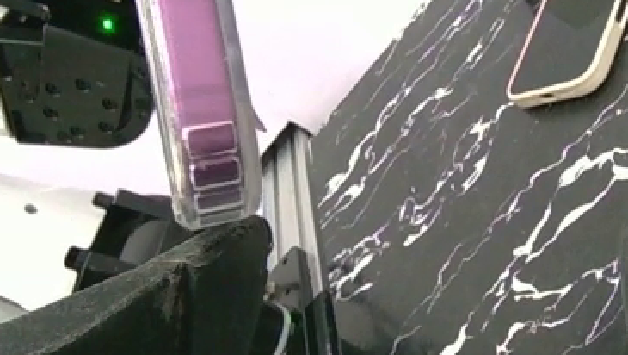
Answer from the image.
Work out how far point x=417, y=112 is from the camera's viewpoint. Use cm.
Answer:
56 cm
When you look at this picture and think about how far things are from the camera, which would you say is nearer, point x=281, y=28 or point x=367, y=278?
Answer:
point x=367, y=278
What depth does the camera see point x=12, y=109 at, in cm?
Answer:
36 cm
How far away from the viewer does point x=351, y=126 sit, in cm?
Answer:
66 cm
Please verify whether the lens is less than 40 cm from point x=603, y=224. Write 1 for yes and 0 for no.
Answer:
1
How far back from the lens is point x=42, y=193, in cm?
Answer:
47 cm
